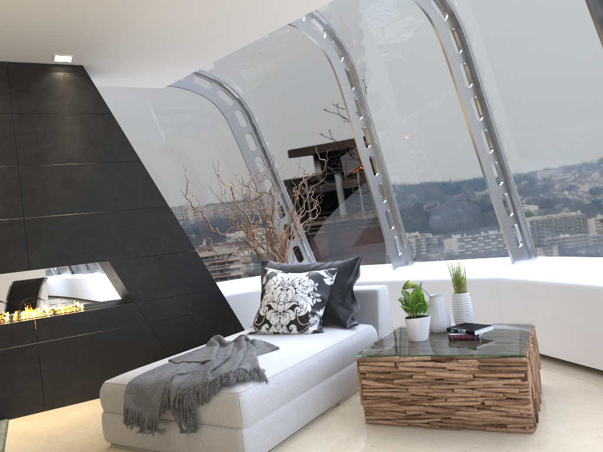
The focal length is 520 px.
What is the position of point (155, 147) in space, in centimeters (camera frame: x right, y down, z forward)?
(-161, -87, 578)

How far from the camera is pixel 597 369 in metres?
3.68

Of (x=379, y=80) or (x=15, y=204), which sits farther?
(x=379, y=80)

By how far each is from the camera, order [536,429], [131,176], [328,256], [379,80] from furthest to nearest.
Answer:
[328,256] > [379,80] > [131,176] > [536,429]

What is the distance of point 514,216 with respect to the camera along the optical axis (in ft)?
15.3

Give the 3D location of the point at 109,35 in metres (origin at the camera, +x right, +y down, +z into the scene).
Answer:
(-1.49, -1.48, 4.06)

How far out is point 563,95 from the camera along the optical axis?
3.76m

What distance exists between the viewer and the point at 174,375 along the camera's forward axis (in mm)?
2992

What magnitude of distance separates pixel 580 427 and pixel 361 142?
3.22 meters

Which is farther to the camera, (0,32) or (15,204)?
(15,204)

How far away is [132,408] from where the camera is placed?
9.87ft

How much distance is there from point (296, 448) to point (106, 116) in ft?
10.8

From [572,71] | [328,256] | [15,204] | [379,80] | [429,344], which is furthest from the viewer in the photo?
[328,256]

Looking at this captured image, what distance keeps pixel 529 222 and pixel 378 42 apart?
2.15 m

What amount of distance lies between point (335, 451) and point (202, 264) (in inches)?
101

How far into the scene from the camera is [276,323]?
13.0 ft

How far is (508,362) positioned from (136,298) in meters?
3.20

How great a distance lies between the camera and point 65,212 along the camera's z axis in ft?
14.6

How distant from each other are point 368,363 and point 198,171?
3.57 meters

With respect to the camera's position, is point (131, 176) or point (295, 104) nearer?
point (131, 176)

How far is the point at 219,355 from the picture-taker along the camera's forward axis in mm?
3276

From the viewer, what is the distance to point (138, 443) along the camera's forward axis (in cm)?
311

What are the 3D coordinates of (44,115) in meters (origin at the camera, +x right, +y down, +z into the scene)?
(-2.18, -0.94, 4.43)
